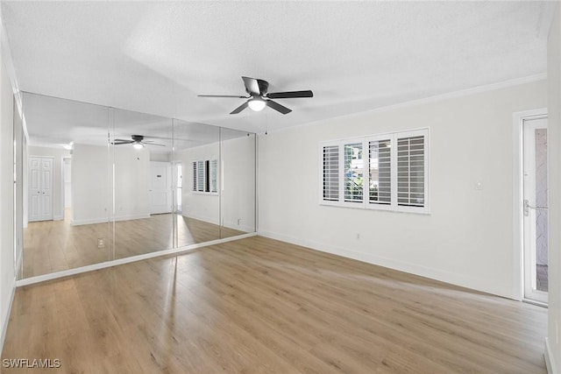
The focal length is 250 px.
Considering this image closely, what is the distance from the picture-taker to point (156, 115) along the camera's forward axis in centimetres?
446

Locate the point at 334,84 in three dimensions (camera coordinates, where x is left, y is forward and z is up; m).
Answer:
(-0.67, 3.11, 1.27)

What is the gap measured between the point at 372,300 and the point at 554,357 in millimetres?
1441

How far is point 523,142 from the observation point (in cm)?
297

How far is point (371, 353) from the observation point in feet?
6.61

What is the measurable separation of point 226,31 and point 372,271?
3.62 meters

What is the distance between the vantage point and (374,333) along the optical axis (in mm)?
2279

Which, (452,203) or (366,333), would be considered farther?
(452,203)

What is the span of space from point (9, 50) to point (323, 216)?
15.0 ft

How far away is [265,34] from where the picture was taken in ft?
6.75

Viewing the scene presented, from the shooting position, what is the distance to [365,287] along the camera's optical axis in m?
3.25

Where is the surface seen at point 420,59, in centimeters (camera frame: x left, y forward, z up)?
(-138, 248, 126)

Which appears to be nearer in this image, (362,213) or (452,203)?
(452,203)

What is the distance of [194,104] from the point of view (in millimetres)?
3904

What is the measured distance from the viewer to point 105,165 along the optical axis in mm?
4070

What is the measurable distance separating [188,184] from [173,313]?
10.0ft

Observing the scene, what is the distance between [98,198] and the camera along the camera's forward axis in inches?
160

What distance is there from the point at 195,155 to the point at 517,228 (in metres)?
5.23

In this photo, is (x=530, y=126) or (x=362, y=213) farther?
(x=362, y=213)

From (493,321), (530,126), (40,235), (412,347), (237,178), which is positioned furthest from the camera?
(237,178)

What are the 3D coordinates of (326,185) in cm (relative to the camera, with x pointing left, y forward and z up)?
(-89, 488, 3)

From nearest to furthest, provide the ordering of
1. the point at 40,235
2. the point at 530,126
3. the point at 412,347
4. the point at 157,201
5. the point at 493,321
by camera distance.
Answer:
the point at 412,347, the point at 493,321, the point at 530,126, the point at 40,235, the point at 157,201

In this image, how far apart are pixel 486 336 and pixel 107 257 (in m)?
4.98
